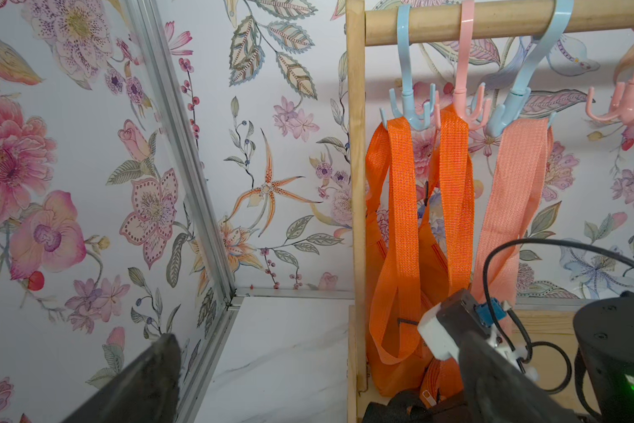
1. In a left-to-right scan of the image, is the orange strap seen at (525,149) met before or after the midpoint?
after
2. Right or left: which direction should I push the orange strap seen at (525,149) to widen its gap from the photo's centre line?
right
